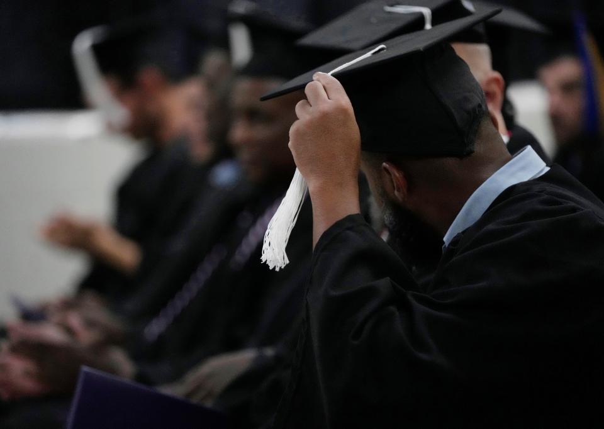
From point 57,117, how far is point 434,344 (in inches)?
458

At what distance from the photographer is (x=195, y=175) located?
893 cm

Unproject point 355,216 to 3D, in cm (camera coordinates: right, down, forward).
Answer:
(8, 0, 272)

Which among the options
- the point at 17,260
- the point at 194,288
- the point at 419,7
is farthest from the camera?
the point at 17,260

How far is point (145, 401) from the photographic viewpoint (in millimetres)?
3668

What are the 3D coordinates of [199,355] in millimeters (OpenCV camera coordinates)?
(-340, 467, 6023)

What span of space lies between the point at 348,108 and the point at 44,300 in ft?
16.9

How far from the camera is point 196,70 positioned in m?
10.3

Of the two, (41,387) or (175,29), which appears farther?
(175,29)

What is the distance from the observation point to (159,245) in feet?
27.9

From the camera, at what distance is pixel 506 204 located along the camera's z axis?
2.71 meters

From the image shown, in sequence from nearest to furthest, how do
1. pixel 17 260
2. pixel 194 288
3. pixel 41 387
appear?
pixel 41 387 → pixel 194 288 → pixel 17 260

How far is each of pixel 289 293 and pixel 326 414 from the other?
252 cm

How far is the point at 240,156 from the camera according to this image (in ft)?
19.7

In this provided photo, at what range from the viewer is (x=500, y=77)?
4090 millimetres

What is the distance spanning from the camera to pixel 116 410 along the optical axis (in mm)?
3625

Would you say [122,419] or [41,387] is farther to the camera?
[41,387]

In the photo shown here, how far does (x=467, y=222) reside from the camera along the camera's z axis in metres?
2.83

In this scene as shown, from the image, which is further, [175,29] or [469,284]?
[175,29]

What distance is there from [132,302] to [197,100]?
3.70 feet

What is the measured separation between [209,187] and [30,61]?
6.22 metres

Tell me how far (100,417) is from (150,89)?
6.55 m

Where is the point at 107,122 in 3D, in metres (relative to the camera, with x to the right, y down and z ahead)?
(-1.09, -0.51, 10.18)
